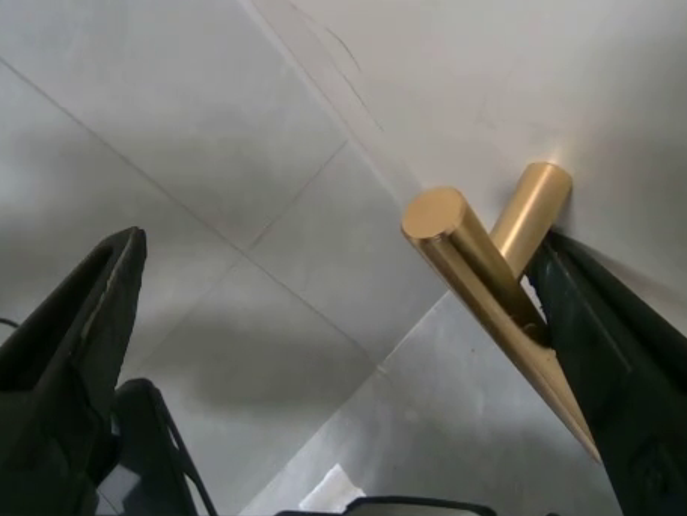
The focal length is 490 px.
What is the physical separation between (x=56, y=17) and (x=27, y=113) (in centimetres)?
9.4

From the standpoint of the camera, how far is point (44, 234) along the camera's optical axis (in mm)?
507

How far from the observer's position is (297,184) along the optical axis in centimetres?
60.6

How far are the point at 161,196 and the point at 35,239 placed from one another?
0.143 metres

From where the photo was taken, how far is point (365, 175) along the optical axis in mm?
646

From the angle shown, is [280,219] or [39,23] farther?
[280,219]

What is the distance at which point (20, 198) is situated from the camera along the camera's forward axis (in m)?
0.478

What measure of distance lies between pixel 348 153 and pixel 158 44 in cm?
25.3

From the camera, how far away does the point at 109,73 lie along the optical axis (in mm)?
456

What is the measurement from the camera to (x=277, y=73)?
52.7cm

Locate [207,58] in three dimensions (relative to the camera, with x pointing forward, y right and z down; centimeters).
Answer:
(48.8, -13.8, -20.3)

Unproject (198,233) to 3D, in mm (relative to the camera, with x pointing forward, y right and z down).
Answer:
(580, -174, -30)

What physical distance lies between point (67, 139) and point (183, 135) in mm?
115

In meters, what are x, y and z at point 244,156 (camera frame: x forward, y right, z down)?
(0.557, -0.113, -0.116)

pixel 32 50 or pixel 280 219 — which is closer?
pixel 32 50

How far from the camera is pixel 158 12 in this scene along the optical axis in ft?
1.476

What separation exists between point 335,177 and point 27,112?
1.133 ft

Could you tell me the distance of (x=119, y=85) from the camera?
465 millimetres

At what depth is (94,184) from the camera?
0.500 m

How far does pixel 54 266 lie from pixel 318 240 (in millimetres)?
323
